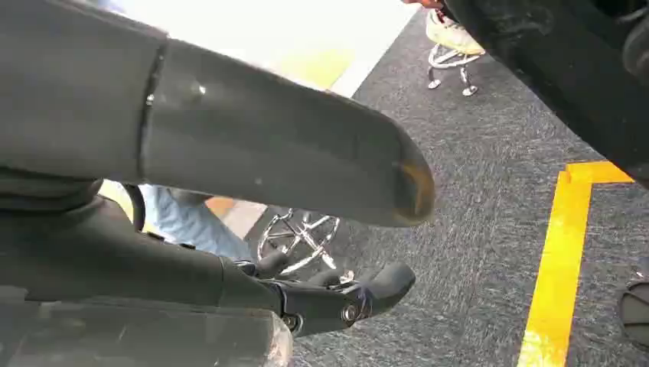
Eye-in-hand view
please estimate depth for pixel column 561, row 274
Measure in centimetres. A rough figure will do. The depth is 60 centimetres.
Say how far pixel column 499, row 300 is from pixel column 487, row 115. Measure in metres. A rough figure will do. About 0.63 metres.
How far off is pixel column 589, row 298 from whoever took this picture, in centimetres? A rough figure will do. Estimated at 55 centimetres.
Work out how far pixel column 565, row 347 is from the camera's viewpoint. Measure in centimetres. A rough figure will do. Looks like 53 centimetres.
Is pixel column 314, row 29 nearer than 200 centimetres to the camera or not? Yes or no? yes
